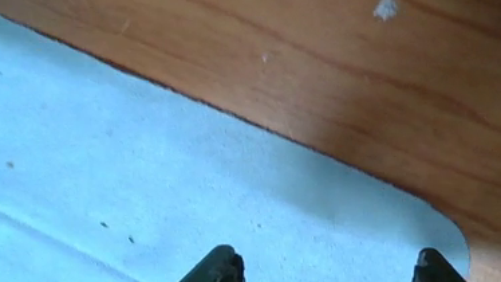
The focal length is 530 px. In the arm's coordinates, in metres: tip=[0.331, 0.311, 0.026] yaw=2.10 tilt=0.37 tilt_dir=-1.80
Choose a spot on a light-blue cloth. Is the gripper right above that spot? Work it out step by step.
Light-blue cloth: at (81, 184)
Where the gripper would land: (348, 228)
Offset right in the picture ≈ -0.066 m
Offset up in the picture ≈ 0.003 m
Picture right, in the arm's axes = (cos(yaw), sin(yaw)) = (cos(2.10), sin(2.10)) = (-0.505, 0.863)
Picture up, in the arm's axes = (-sin(yaw), cos(yaw)) = (-0.863, -0.505)
Move = offset right × picture right + offset up × picture up = -0.066 × (-0.505, 0.863) + 0.003 × (-0.863, -0.505) = (0.031, -0.058) m
Target = tip + move = (0.331, 0.311) + (0.031, -0.058) = (0.362, 0.253) m
Length of the move = √(0.031² + (-0.058)²) = 0.066 m
Lined up (within 0.02 m)? 0.066 ≥ 0.02, so no
